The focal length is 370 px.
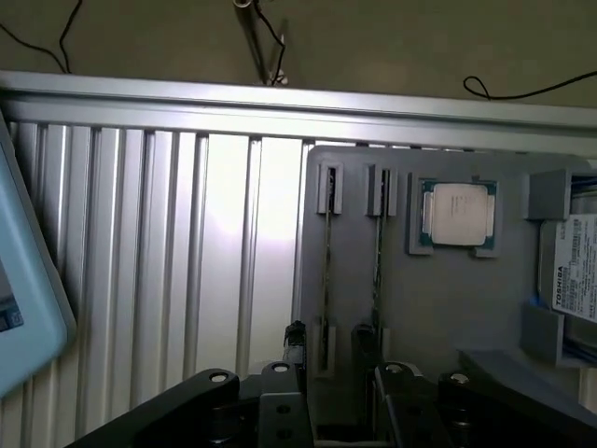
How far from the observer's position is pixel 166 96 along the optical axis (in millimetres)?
267

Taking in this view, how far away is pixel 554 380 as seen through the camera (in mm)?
265

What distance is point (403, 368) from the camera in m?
0.111

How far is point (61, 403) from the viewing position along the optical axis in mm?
272

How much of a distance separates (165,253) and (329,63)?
100.5cm

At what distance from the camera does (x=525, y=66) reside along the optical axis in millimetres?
1111

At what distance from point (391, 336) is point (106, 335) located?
20.9 centimetres

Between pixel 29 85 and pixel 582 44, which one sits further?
pixel 582 44

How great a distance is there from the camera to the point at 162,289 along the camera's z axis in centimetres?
27.1

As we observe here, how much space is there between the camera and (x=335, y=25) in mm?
1112

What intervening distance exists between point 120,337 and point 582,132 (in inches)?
14.83

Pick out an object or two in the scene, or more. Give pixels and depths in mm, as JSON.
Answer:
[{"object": "square silver processor chip", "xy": [459, 213], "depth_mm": 249}, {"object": "white label", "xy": [571, 271], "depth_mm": 224}]

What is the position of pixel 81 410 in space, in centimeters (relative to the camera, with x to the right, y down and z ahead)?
(-16.2, 13.6, 27.2)

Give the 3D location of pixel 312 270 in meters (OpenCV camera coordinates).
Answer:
(0.010, 0.030, 0.263)

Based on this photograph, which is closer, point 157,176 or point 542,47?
point 157,176

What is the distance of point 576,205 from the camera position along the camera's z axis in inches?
8.80

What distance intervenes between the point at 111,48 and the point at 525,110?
48.01 inches
